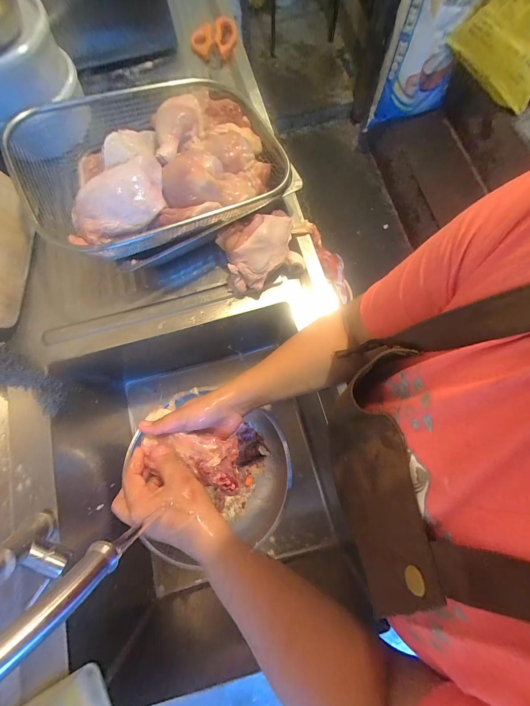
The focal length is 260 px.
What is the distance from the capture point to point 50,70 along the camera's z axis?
440 mm

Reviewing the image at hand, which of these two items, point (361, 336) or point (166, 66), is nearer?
point (361, 336)

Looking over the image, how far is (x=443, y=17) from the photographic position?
3.512ft

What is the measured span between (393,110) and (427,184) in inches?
15.77

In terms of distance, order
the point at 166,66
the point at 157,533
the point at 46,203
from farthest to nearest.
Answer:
the point at 166,66, the point at 46,203, the point at 157,533

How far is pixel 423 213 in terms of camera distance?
1400 mm

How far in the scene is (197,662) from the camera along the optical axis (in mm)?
419

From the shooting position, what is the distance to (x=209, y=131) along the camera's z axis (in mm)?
413

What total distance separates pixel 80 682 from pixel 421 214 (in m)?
1.92

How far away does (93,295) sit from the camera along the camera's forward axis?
1.440 feet

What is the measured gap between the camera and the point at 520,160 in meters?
1.10

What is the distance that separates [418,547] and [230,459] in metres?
0.23

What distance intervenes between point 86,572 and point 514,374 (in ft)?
0.91

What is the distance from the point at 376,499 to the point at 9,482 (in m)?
0.48

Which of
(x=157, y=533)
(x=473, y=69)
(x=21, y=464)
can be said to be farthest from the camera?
(x=473, y=69)

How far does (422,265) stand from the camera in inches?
8.41

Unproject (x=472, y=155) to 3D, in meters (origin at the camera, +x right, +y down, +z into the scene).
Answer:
(0.951, -0.905, 1.170)

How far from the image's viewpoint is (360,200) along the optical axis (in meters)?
1.44

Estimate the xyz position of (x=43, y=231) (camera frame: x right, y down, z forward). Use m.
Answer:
(-0.388, -0.214, 0.448)

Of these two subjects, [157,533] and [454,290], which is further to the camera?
[157,533]

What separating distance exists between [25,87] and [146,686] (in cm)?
100.5

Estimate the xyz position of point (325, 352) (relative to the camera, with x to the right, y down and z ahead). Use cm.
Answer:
(7.8, 0.0, 32.9)
